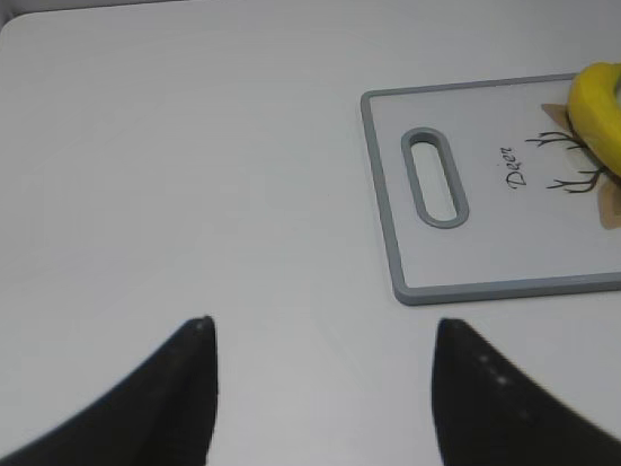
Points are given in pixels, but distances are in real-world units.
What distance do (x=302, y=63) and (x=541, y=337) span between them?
1.143 feet

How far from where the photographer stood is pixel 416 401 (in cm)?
34.4

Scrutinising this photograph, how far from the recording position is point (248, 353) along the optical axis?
369 mm

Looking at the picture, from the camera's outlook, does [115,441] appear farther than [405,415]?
No

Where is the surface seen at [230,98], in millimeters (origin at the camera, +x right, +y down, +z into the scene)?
(-77, -130, 531)

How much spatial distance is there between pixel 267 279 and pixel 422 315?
4.41 inches

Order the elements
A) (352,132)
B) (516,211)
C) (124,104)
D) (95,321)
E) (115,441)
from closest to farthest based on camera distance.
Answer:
(115,441) → (95,321) → (516,211) → (352,132) → (124,104)

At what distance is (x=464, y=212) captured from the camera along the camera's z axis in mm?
423

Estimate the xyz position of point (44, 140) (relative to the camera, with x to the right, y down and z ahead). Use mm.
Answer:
(-244, -85, 509)

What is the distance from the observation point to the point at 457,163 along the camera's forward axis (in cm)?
45.6

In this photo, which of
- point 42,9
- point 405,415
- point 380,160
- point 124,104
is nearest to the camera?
point 405,415

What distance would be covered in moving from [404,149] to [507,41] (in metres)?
0.198

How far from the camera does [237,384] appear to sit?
1.169ft

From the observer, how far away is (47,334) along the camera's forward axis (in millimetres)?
386

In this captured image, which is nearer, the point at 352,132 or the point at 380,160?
the point at 380,160

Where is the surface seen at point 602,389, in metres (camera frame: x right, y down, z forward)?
(0.178, 0.095, 0.343)

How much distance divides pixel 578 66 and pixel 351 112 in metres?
0.227

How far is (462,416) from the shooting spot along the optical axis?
101 millimetres

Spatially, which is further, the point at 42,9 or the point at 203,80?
the point at 42,9

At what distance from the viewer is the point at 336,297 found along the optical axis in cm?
39.1

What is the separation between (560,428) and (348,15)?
1.955 ft

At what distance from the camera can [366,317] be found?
0.380 m

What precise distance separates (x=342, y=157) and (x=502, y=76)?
0.611 ft
